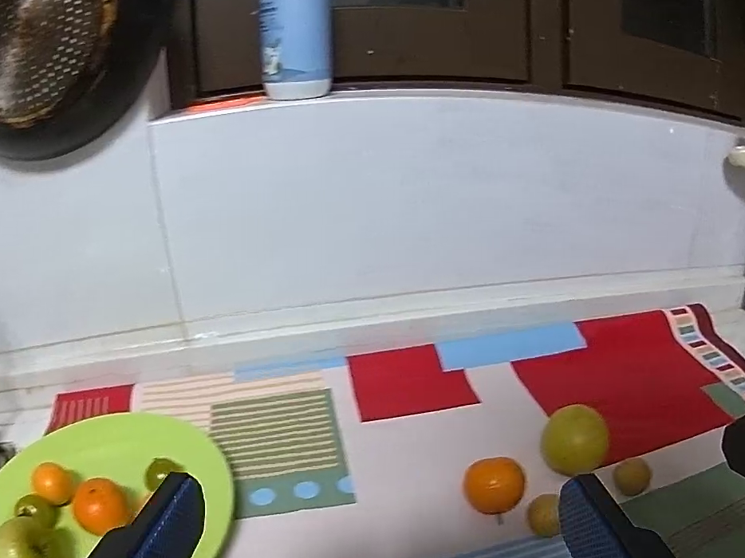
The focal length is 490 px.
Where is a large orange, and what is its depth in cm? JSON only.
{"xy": [495, 481], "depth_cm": 29.0}
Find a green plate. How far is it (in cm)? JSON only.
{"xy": [109, 445], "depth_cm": 35.0}
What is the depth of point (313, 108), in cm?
36.3
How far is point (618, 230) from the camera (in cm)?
48.2
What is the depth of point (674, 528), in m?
0.273
